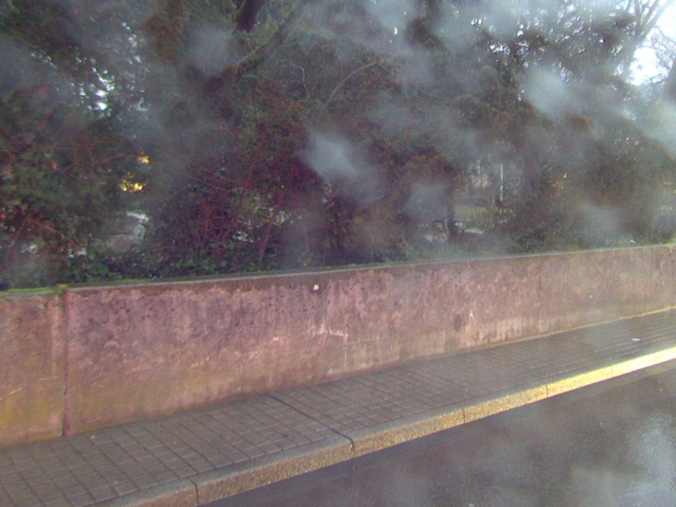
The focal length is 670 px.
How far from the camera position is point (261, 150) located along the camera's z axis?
6.47 m

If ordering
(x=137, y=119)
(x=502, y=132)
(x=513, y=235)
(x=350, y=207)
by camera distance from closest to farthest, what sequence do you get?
(x=137, y=119) < (x=350, y=207) < (x=502, y=132) < (x=513, y=235)

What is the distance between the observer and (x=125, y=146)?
20.1 ft

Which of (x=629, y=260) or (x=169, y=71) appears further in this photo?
(x=629, y=260)

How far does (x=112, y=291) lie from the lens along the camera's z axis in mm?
5783

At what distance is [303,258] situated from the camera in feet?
23.1

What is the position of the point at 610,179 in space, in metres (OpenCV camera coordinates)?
(4.10, -1.07, 9.84)

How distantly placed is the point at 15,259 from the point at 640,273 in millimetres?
6792

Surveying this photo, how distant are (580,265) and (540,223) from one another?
5.51ft

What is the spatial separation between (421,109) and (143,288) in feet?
13.4

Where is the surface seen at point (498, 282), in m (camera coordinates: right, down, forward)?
(1.53, 0.26, 6.34)

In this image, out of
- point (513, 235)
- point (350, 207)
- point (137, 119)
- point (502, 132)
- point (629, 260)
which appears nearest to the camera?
point (137, 119)

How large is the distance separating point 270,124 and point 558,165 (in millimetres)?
4686

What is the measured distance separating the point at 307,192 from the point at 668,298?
484 centimetres

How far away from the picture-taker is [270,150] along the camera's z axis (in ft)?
21.1

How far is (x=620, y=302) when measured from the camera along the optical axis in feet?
25.6

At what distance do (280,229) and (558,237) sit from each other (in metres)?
4.07

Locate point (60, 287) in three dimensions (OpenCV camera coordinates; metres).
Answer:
(-2.39, 0.27, 5.88)

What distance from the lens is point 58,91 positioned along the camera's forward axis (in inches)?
244

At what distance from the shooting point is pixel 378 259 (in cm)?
741

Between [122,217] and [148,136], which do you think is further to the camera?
[148,136]

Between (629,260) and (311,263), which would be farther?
(629,260)

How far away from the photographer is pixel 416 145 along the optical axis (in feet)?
23.4
